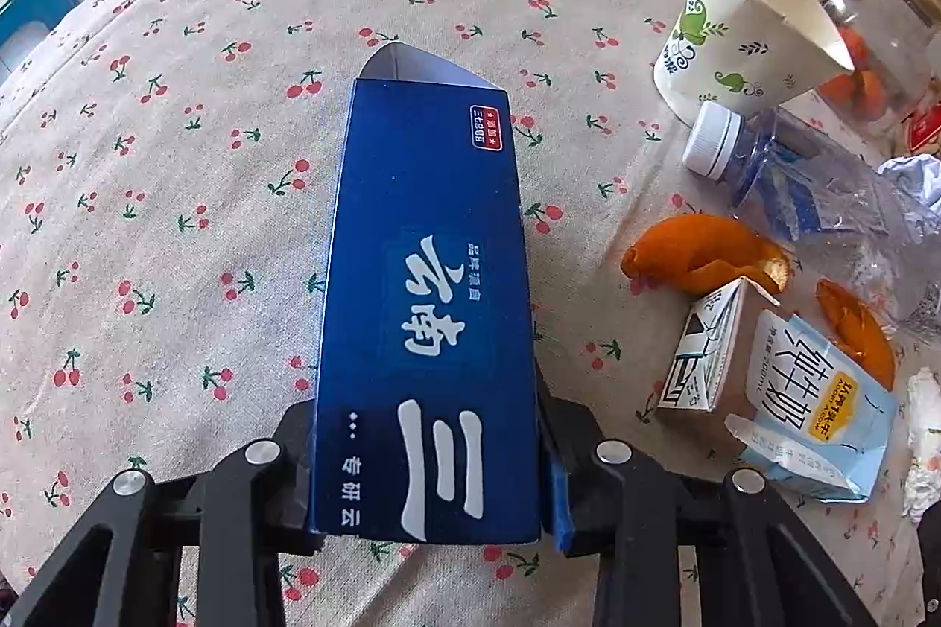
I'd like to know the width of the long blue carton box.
4 cm
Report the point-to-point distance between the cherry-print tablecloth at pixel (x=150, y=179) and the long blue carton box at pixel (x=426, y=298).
14 cm
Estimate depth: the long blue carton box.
8 cm
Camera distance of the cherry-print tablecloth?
16 cm
